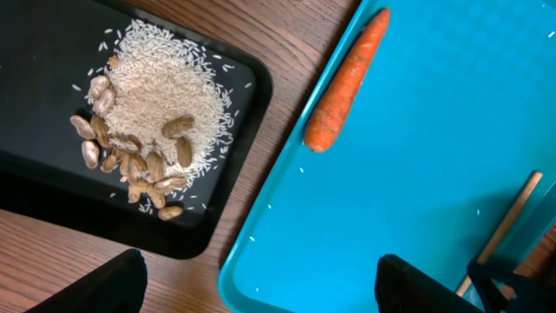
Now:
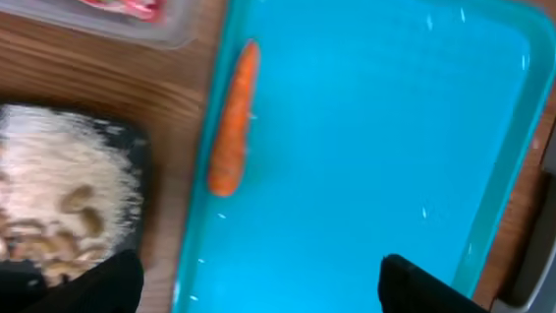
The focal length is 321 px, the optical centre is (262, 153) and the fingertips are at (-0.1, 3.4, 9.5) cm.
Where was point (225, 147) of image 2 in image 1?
[334, 105]
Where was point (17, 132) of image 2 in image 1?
[138, 48]
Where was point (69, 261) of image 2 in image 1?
[153, 183]
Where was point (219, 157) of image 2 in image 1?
[326, 114]
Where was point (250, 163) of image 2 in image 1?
[345, 127]
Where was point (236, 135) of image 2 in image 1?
[347, 96]
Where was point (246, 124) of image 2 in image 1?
[357, 88]
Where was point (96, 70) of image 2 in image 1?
[226, 4]
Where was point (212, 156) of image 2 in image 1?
[317, 112]
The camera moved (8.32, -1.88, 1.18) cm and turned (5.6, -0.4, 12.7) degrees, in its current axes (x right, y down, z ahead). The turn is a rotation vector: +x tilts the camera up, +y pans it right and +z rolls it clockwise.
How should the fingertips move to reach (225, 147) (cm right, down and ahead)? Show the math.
In image 1: (334, 105)
Lens distortion: small
Without the rotation = (334, 105) rotated by (-5.6, 0.4, -12.7) degrees = (327, 122)
Parallax in x = 327 - 225 = 102 px
Pixels from centre = 327 - 262 = 65 px
Depth = (focal length * move right - pixels from centre * move ahead) / parallax = (321 * 8.32 - 65 * 1.18) / 102 = (2670.72 - 76.7) / 102 = 2594.02 / 102 = 25.4 cm
Right of the camera = (x - centre x) * depth / focal length = (225 - 262) * 25.4 / 321 = -2.9 cm
Down from the camera = (y - centre y) * depth / focal length = (147 - 153) * 25.4 / 321 = -0.5 cm
Offset = (right, down, depth) - fingertips = (-2.9, -0.5, 25.4) - (-0.1, 3.4, 9.5) = (-2.8, -3.9, 15.9) cm
Between the fingers? no
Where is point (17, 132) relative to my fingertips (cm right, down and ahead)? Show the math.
In image 1: (138, 48)
Lens distortion: small
Without the rotation = (138, 48) rotated by (-5.6, 0.4, -12.7) degrees = (127, 110)
Parallax in x = 127 - 17 = 110 px
Pixels from centre = 127 - 262 = -135 px
Depth = (focal length * move right - pixels from centre * move ahead) / parallax = (321 * 8.32 - (-135) * 1.18) / 110 = (2670.72 - (-159.3)) / 110 = 2830.02 / 110 = 25.7 cm
Right of the camera ~ -19.9 cm
Down from the camera ~ -1.7 cm
Offset = (right, down, depth) - fingertips = (-19.9, -1.7, 25.7) - (-0.1, 3.4, 9.5) = (-19.8, -5.1, 16.2) cm
Between the fingers? no
